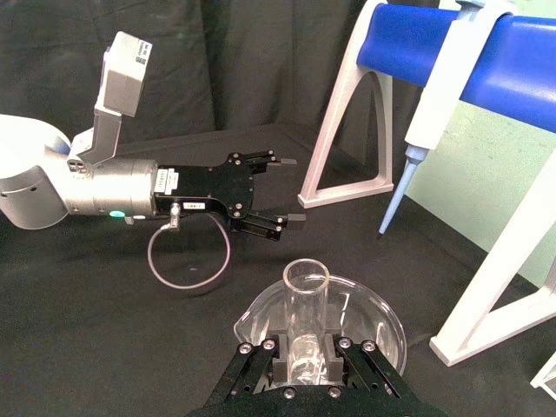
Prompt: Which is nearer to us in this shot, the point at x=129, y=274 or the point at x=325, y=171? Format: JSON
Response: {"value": "point at x=129, y=274"}

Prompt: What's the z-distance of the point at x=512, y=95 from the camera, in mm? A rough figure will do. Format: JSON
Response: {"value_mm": 262}

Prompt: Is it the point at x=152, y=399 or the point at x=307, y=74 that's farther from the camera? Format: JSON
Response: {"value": "point at x=307, y=74"}

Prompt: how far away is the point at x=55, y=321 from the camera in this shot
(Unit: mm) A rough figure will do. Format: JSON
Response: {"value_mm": 341}

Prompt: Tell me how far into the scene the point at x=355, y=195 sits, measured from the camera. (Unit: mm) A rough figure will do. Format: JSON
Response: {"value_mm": 554}

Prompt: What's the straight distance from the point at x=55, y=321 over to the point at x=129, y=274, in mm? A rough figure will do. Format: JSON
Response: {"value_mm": 85}

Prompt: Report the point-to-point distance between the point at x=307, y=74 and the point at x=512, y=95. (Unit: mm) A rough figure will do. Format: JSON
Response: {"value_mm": 562}

